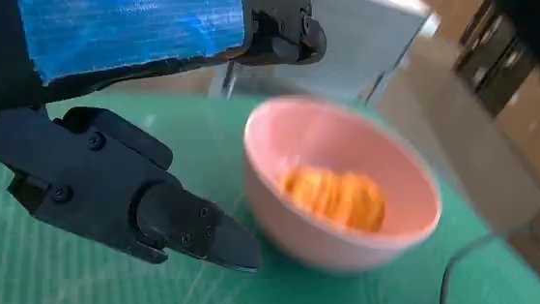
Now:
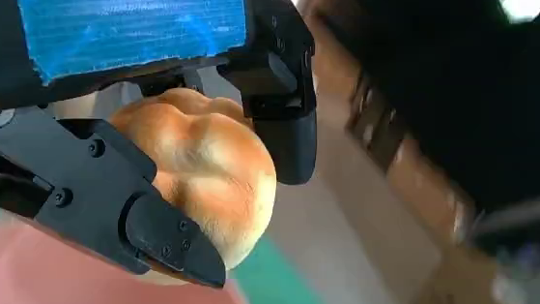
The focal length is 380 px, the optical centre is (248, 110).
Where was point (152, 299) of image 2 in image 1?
[354, 161]
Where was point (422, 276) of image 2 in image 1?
[522, 217]
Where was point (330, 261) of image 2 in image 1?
hidden
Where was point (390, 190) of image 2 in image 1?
[497, 133]
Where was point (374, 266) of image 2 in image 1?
[471, 202]
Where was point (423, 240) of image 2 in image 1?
[528, 185]
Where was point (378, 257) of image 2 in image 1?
[476, 194]
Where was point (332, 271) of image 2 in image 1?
hidden
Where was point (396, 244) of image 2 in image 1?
[497, 185]
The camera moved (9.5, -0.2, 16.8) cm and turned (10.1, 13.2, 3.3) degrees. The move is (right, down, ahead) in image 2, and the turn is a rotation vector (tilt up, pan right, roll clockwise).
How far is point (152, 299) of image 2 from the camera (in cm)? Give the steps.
Same point in image 1: (354, 161)
Lens distortion: small
Corrected for the turn = (354, 161) rotated by (-10.1, -13.2, -3.3) degrees = (271, 225)
Disparity in x = 271 - 152 = 119 px
Pixels from centre = 271 - 248 = 23 px
Depth = (focal length * move right - pixels from centre * move ahead) / disparity = (380 * 9.5 - 23 * 16.8) / 119 = (3610 - 386.4) / 119 = 3223.6 / 119 = 27.1 cm
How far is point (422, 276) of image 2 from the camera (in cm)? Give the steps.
Same point in image 1: (522, 217)
Lens distortion: small
Corrected for the turn = (522, 217) rotated by (-10.1, -13.2, -3.3) degrees = (424, 262)
Disparity in y = 262 - 276 = -14 px
Pixels from centre = 262 - 110 = 152 px
Depth = (focal length * move down - pixels from centre * move ahead) / disparity = (380 * (-0.2) - 152 * 16.8) / (-14) = (-76 - 2553.6) / (-14) = -2629.6 / (-14) = 187.8 cm
